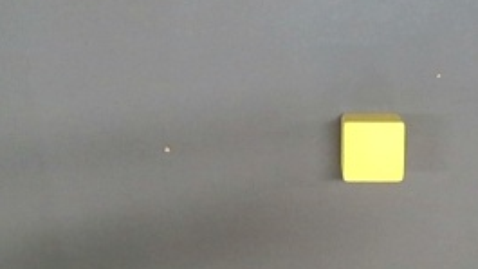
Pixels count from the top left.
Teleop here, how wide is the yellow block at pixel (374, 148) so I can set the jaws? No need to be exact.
2 in
